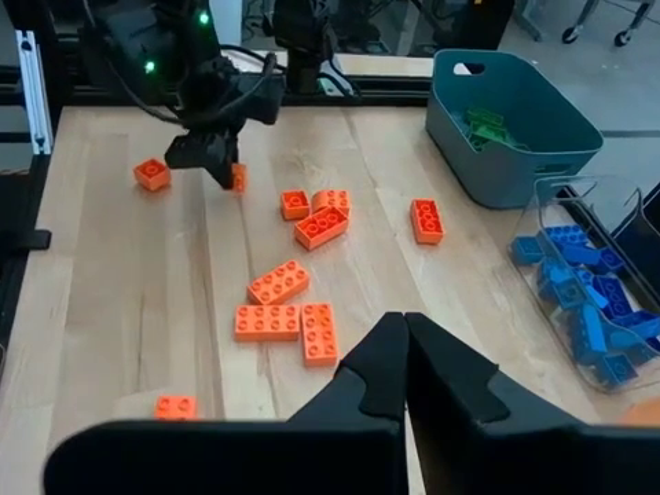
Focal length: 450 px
Is it the surface at column 169, row 409 or the surface at column 447, row 206 that's farther from the camera?
=> The surface at column 447, row 206 sits farther back.
need distance the surface at column 473, row 41 to the surface at column 169, row 409
=> Roughly 257.3 cm in a straight line.
Estimate the camera's range to the surface at column 250, row 208.
=> Estimated at 58.7 cm.
Along the viewing direction, how far away is the surface at column 244, row 134?
=> Somewhere near 68.9 cm.
camera to the surface at column 338, row 299 distance pls
=> 51.1 cm or so.
distance from the surface at column 244, row 134 to the surface at column 250, row 208?
=> About 16.1 cm.
What depth would a depth sensor at the camera report for the surface at column 575, row 246?
=> That's 56.7 cm.
